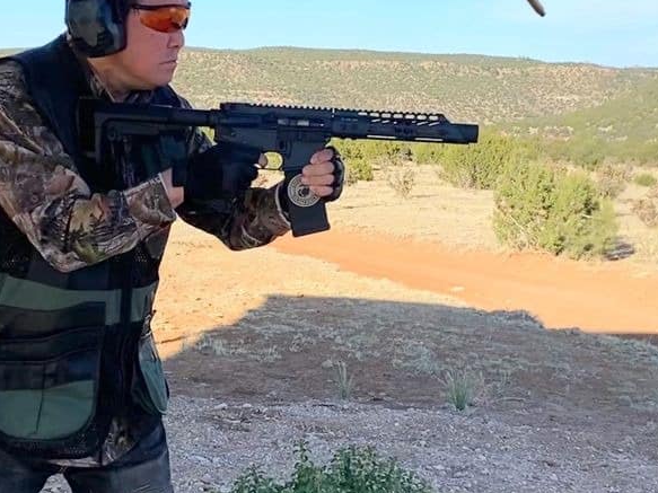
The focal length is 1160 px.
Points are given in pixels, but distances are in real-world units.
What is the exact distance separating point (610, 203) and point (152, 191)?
1816 cm

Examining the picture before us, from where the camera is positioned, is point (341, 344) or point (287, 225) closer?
point (287, 225)

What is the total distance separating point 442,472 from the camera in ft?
18.4

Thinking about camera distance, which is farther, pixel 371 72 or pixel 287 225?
pixel 371 72

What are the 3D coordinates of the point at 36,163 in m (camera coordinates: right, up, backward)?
(-0.52, 0.15, -2.02)

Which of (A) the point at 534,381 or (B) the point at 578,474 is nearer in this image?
(B) the point at 578,474

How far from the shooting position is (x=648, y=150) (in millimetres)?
32078

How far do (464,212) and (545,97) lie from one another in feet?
107

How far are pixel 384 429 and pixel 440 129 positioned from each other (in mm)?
4119

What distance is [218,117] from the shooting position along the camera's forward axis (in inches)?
92.3

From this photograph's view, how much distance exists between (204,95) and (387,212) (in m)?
29.8

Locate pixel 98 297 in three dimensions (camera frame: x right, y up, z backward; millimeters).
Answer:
(-442, -98, -2203)

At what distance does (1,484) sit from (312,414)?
4.71m

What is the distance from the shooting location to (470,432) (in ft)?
21.4

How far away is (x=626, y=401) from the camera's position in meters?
8.15

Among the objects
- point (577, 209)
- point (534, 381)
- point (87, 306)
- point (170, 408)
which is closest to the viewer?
point (87, 306)

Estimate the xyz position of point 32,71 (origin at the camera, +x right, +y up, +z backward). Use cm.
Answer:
(-55, 32, -212)

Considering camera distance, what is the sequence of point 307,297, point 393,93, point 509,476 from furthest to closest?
point 393,93
point 307,297
point 509,476

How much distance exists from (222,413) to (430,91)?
47.6 metres

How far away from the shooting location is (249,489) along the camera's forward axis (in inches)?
162

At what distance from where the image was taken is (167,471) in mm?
2422

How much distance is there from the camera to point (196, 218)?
244 centimetres

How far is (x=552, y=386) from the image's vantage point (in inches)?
335
